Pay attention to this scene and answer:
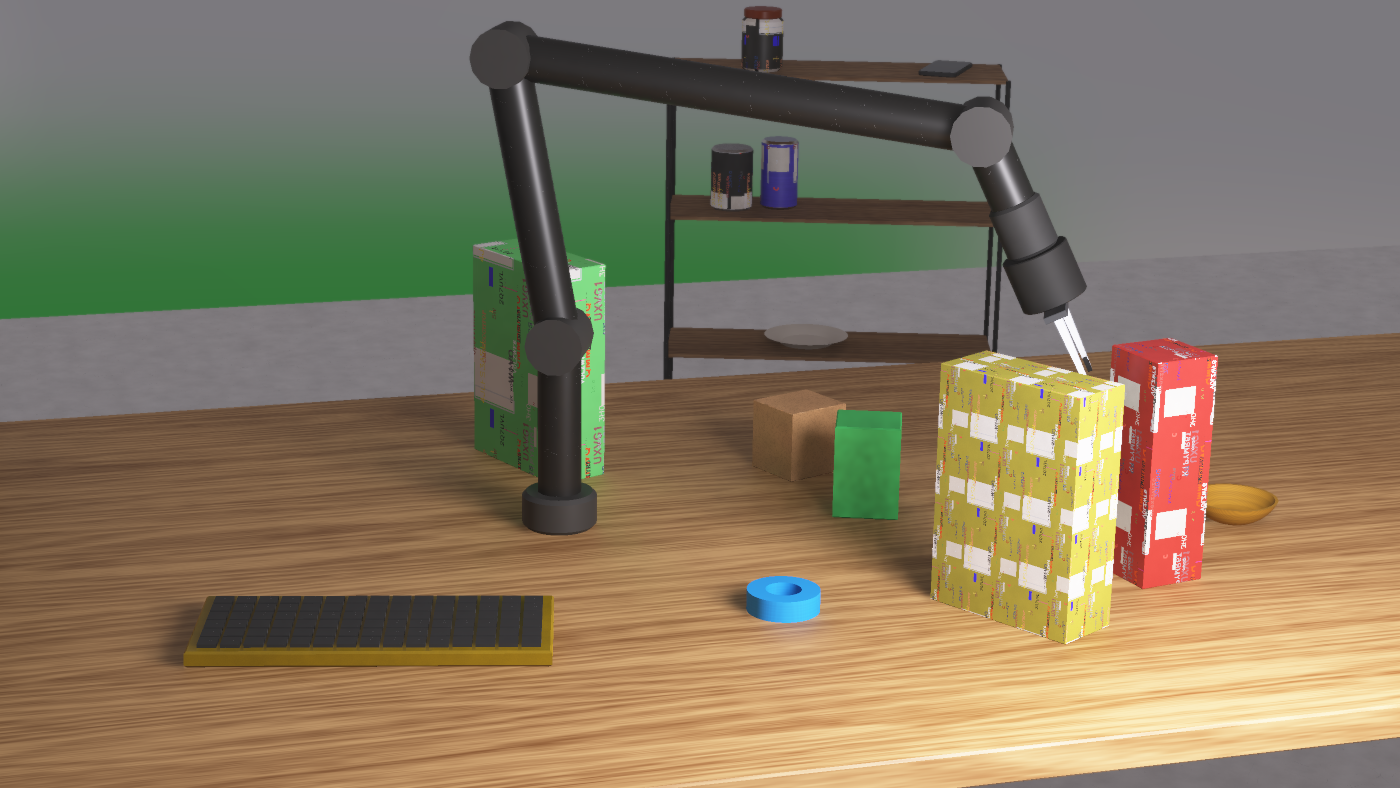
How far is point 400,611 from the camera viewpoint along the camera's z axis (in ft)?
6.855

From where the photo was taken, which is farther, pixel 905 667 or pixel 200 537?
pixel 200 537

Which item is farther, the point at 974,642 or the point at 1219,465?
the point at 1219,465

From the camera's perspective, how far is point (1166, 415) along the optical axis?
2174 millimetres

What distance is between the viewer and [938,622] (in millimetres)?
2129

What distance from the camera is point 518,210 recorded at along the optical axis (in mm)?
2261

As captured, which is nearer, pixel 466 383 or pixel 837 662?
pixel 837 662

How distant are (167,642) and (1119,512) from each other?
854 mm

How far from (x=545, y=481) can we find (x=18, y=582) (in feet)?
1.610

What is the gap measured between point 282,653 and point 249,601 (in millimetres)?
114

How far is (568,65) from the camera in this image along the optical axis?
2214 millimetres

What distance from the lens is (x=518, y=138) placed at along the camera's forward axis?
2.239 meters

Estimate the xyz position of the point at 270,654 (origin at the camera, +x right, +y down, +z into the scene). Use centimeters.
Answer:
(-35.1, 21.3, 200.4)

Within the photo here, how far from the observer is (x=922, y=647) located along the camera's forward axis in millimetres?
2073

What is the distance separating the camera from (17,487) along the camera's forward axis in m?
2.440

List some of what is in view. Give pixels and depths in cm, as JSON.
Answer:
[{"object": "keyboard", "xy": [372, 631], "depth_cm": 204.2}, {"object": "box", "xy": [1163, 460], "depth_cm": 218.6}]

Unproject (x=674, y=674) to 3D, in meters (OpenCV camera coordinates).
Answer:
(-0.021, 0.230, 2.008)

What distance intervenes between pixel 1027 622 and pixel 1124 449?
20.8cm
